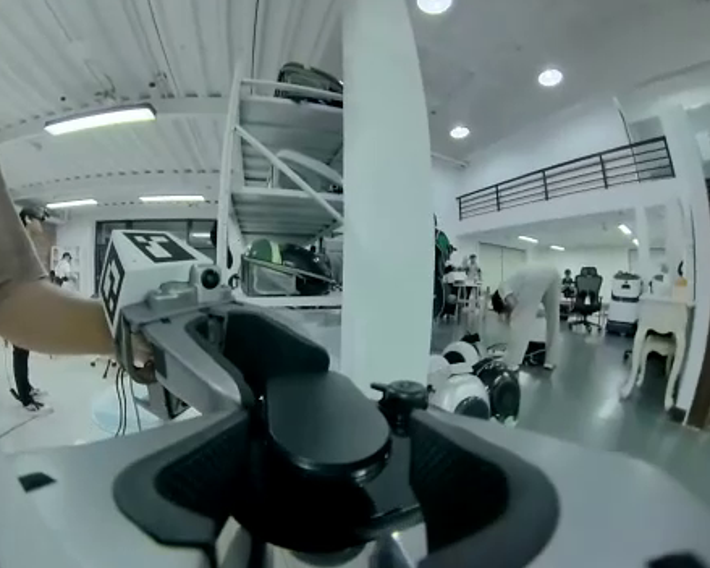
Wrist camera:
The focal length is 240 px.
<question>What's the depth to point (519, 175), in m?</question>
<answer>5.49 meters</answer>
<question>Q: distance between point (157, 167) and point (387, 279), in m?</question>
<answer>4.32 meters</answer>
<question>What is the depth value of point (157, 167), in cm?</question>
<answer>295 centimeters</answer>
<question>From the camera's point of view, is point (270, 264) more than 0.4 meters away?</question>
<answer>yes</answer>
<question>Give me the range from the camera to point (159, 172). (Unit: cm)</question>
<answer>311 centimeters</answer>
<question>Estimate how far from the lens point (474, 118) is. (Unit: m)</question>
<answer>5.40 meters</answer>
